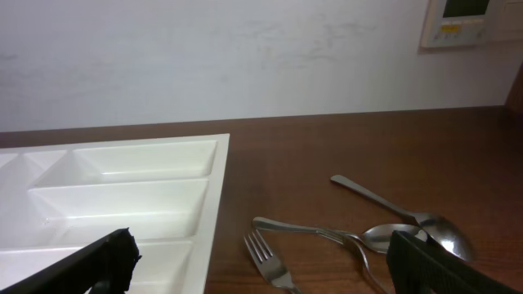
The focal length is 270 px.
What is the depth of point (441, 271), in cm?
6.7
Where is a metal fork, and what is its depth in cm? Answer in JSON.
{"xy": [274, 273], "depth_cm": 27.2}
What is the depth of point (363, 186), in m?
0.387
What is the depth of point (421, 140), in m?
0.496
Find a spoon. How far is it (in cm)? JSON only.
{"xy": [440, 229], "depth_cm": 30.9}
